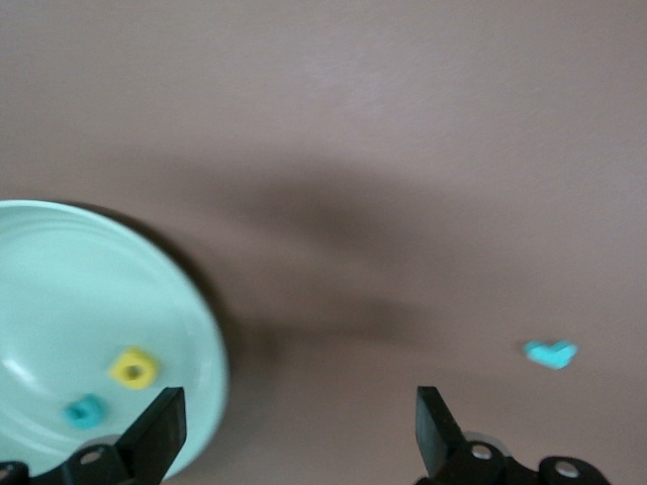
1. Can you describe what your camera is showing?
Two black gripper fingers reach in from the bottom over a plain brownish surface, with a pale aqua dish on the left holding a small yellow piece and a small blue piece, and another small bright blue piece lying on the surface to the right.
2. How far is the spot at column 10, row 250 from where the picture was taken? Answer in a sentence.
Along the camera's viewing axis, the spot at column 10, row 250 is 23.1 centimeters out.
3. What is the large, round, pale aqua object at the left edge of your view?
A plate or shallow bowl
4. Let me know whether the spot at column 253, row 445 is farther from the camera than 10 centimeters. Return a boolean.
True
5. Checking: how far is the green plate located at column 61, row 293 from my camera right now? Answer in a sentence.
The green plate located at column 61, row 293 sits 24.1 centimeters from the camera.
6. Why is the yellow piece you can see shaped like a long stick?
The yellow piece isn't a long stick; it's a small chunky piece with a hole in the middle.
7. Where along the depth axis is the spot at column 371, row 279, counting from the camera? Answer in a sentence.
The picture puts the spot at column 371, row 279 at a depth of 23.8 centimeters.
